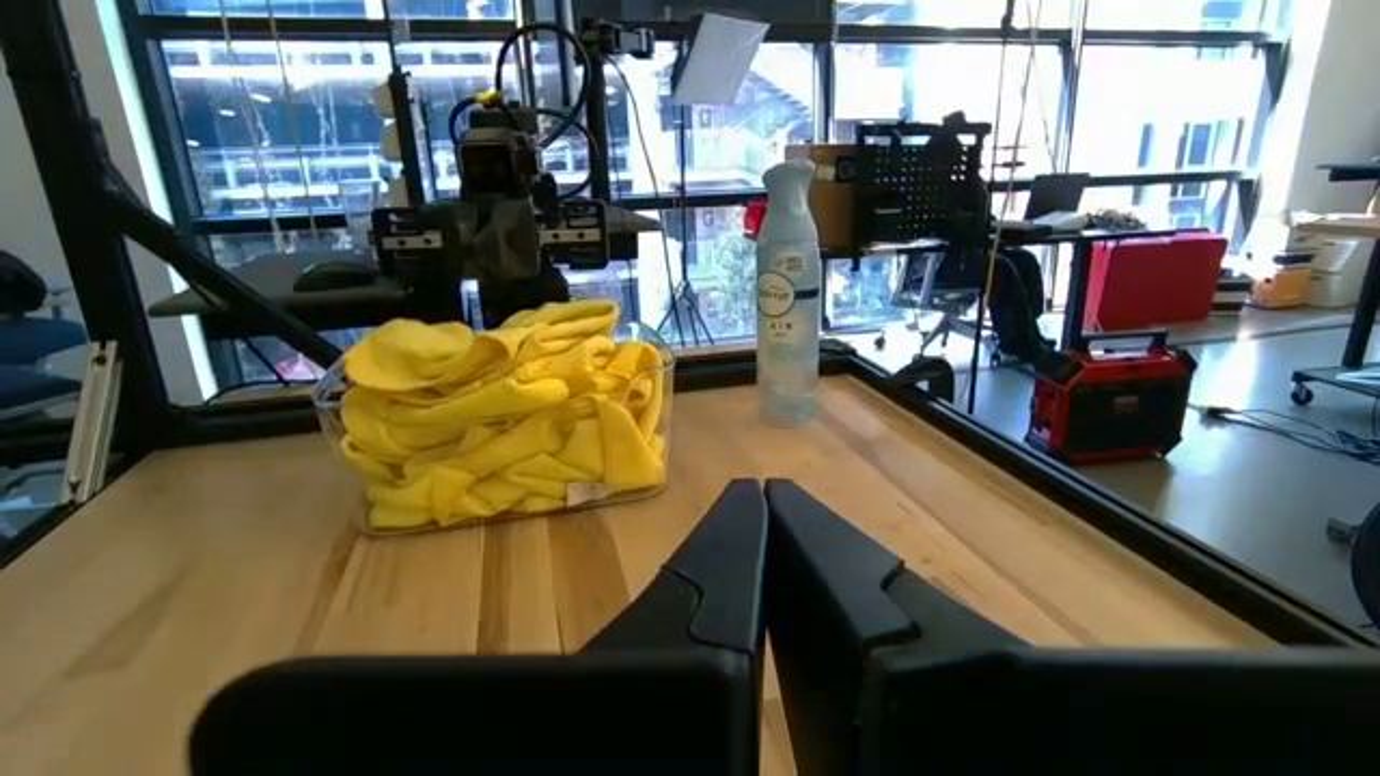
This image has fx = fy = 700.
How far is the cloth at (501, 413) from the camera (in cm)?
50.0
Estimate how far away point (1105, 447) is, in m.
2.547
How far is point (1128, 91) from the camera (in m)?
4.271
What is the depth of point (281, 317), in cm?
67.2
